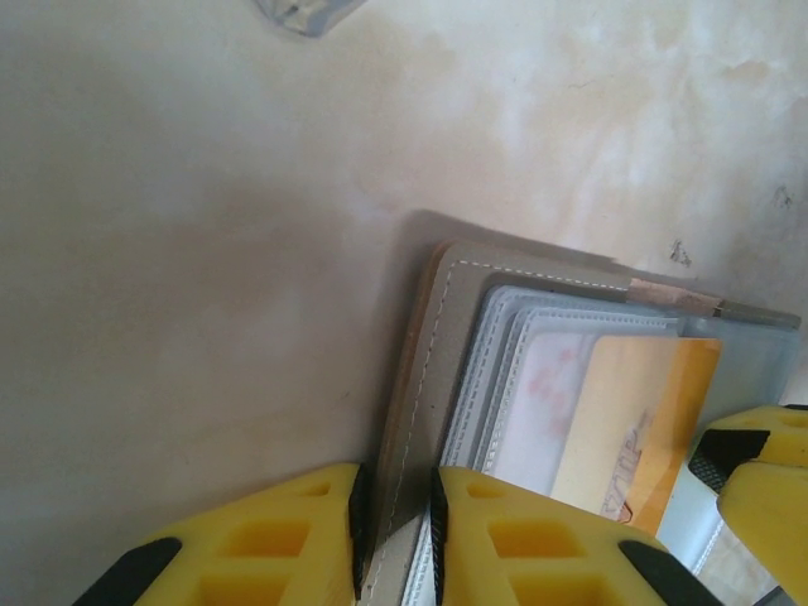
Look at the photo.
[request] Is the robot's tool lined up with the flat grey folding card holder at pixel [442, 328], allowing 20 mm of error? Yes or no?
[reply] No.
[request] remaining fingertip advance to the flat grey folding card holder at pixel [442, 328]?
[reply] About 0.8 cm.
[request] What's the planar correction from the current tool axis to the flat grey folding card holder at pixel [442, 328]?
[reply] 0.7 cm right / 3.0 cm up.
